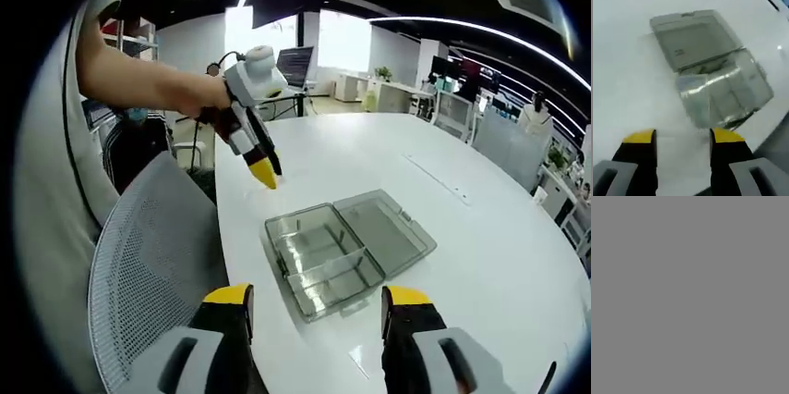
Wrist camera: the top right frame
Q: How far into the scene is the box at (726, 92), counting from the camera? Measure in millimetres. Digits only.
A: 261
Q: Calculate the distance from the box at (726, 92) to the point at (644, 75). Measure in millimetres. Digits only.
A: 155
Q: What's the distance from my viewpoint to the point at (634, 130)? Measure in millimetres. Digits only.
A: 196
Q: From the camera, how far is the point at (686, 139)? Measure in millimetres. Digits only.
A: 217
